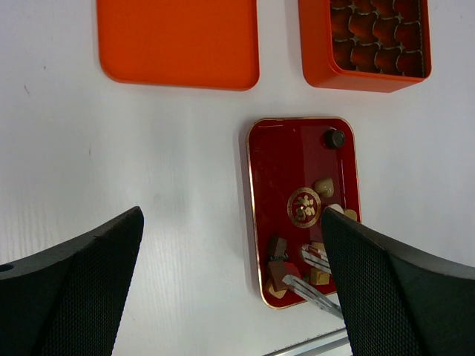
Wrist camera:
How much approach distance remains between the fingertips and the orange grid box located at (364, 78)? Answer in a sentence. The gripper's remaining advance to be level with the orange grid box located at (364, 78) is 0.264 m.
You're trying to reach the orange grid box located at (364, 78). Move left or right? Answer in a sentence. To bring the tool in line with the orange grid box located at (364, 78), nudge it right.
